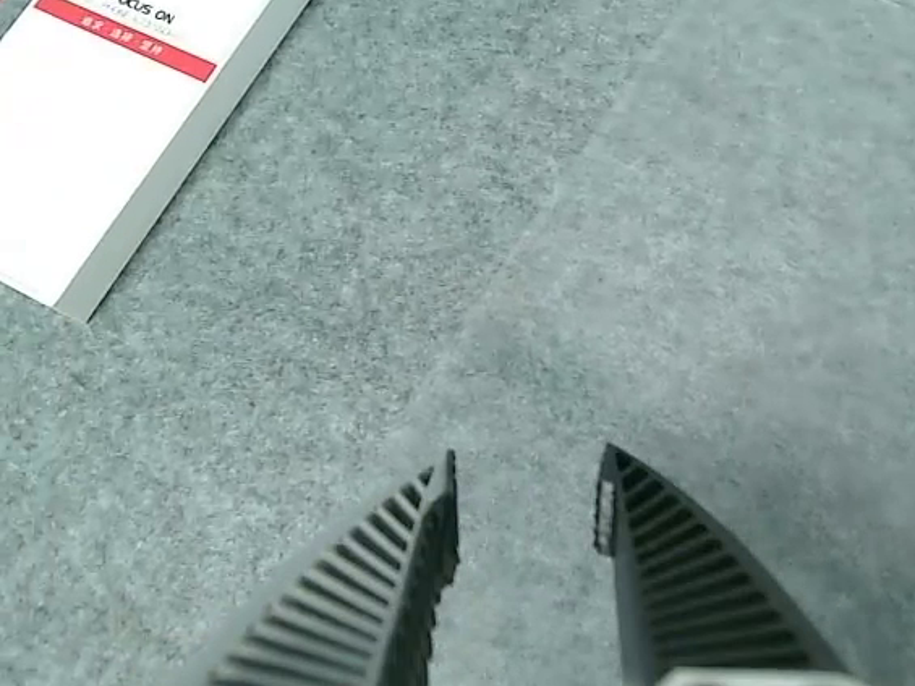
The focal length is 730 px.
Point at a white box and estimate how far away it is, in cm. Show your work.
Position in the image: (127, 63)
Opposite edges: (11, 26), (199, 156)
Size in pixels = sqrt((199 - 11)**2 + (156 - 26)**2) = 229 px
Physical size ~ 10.0 cm
Depth = focal length * physical size / size in pixels = 730 * 10.0 / 229 = 31.9 cm
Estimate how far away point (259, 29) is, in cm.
31.4
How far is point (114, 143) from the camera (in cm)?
29.6
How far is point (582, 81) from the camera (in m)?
0.32
